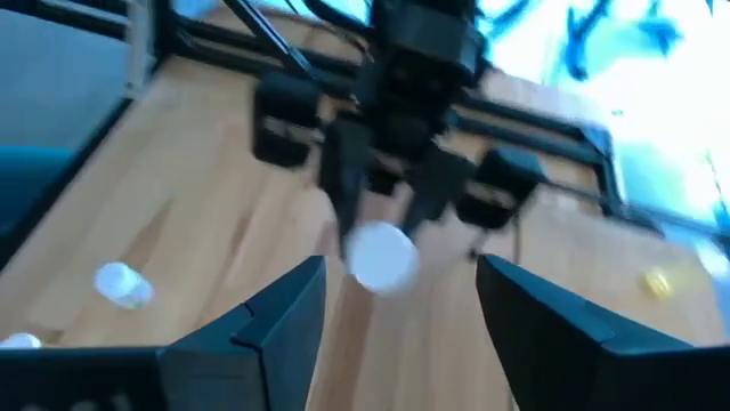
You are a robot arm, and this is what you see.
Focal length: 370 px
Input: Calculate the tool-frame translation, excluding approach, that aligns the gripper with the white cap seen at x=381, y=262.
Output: left by 0.2 inches, then down by 1.2 inches
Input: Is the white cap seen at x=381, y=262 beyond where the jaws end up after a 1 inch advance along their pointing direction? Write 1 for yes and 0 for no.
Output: 1
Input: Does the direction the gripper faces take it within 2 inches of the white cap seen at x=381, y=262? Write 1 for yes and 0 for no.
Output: 1
